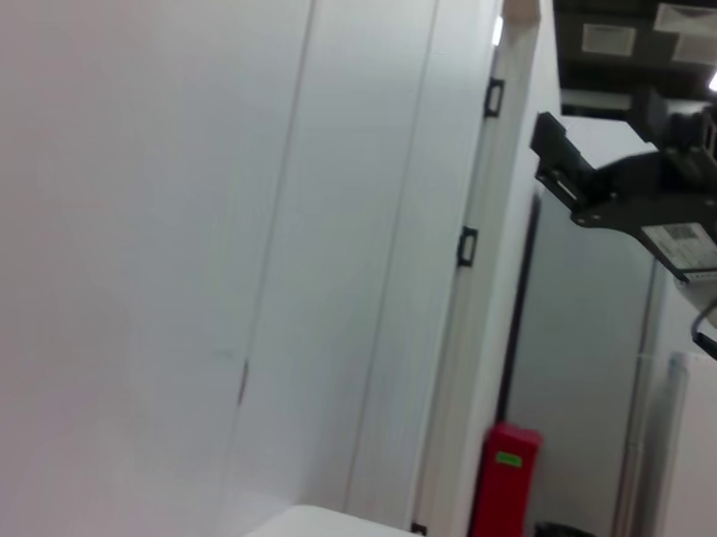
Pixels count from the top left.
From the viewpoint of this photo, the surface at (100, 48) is 34cm away.
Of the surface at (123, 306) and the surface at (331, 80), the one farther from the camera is the surface at (331, 80).
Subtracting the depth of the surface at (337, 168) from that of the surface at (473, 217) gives 50cm.
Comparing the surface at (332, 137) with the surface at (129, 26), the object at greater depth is the surface at (332, 137).
